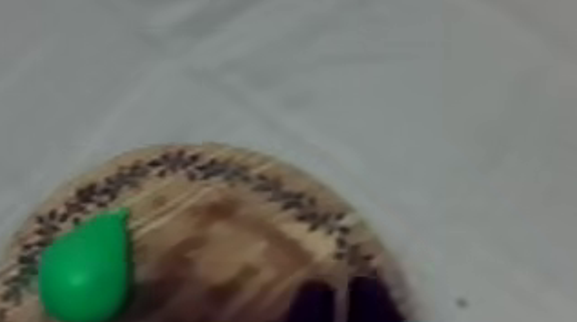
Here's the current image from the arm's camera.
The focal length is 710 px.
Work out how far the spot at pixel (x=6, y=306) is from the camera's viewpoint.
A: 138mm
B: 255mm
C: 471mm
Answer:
C
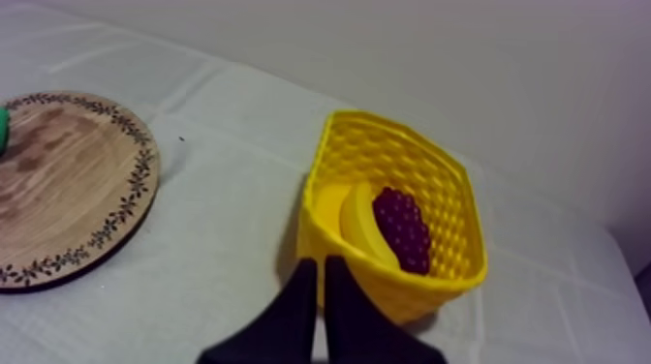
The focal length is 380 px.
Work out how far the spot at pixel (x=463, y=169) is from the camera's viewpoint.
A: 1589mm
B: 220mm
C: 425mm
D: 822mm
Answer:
C
